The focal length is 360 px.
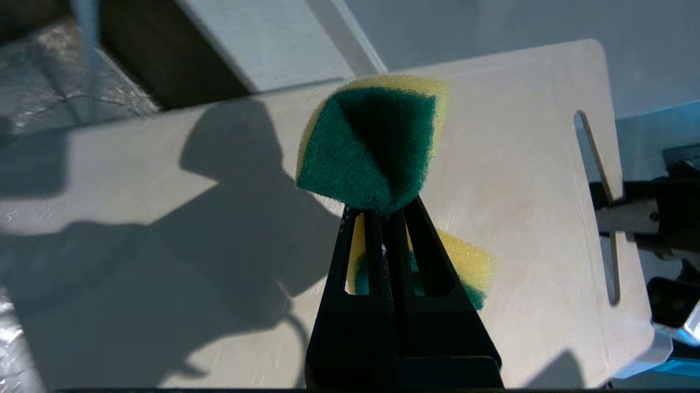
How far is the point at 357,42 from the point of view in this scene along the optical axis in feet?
1.639

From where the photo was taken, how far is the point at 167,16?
399mm

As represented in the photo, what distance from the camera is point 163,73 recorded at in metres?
0.470

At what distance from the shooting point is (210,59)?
0.420 metres

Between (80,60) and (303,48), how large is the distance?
307mm

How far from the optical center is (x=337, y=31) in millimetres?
497

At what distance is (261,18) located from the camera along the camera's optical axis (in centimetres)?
45.8

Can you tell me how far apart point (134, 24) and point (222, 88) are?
0.128 m

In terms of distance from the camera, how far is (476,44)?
1.431 feet

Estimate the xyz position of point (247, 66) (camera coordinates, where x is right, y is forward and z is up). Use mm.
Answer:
(-125, 433, 168)

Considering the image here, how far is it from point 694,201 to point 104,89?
26.82 inches

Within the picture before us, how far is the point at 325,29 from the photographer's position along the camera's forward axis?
49.6 centimetres

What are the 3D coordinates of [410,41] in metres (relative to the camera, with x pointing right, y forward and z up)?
(0.082, 0.468, 0.216)

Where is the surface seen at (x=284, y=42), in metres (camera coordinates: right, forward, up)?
(-0.088, 0.477, 0.218)

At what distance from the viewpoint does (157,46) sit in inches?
17.27
